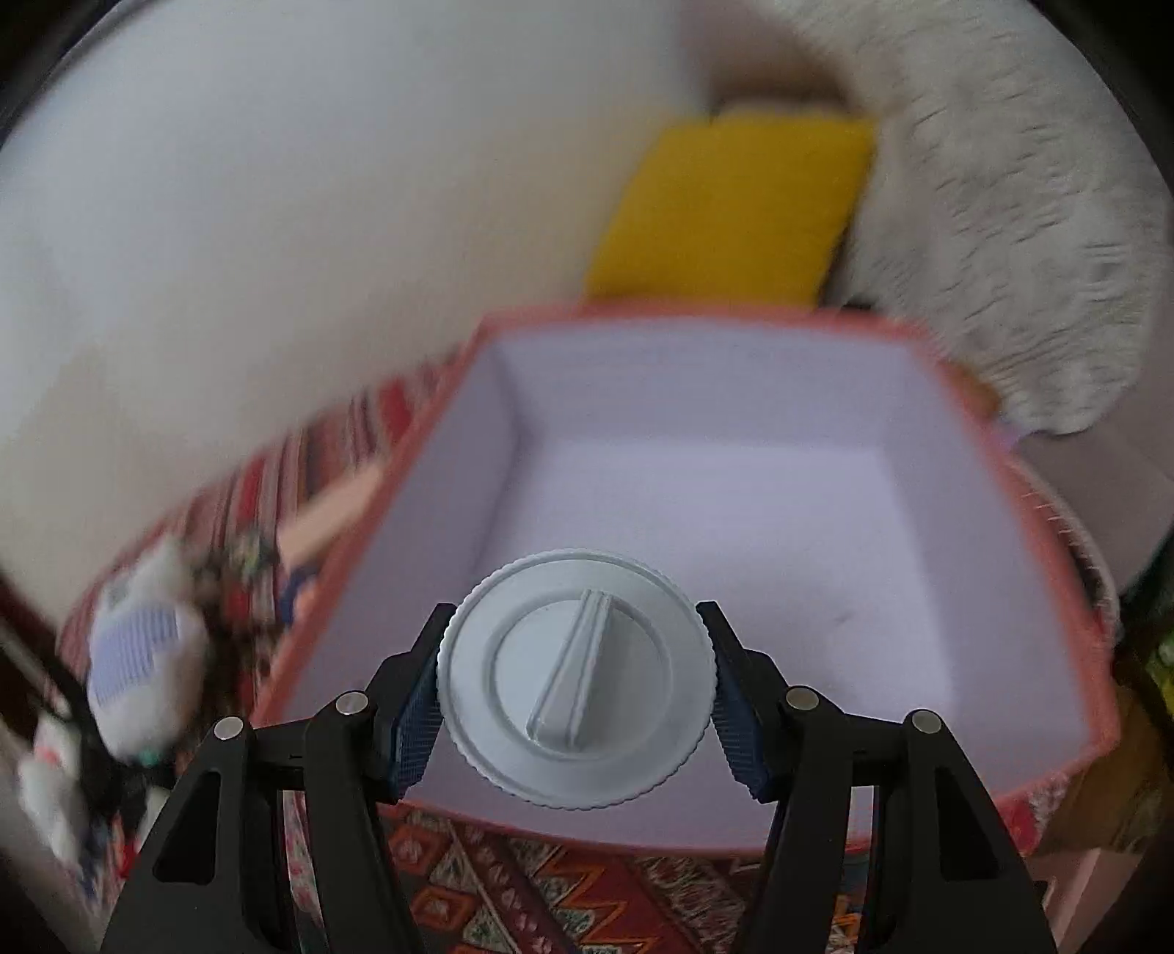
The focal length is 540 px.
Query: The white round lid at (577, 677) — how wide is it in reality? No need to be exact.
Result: about 4 centimeters
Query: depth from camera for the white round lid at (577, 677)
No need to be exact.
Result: about 8 centimeters
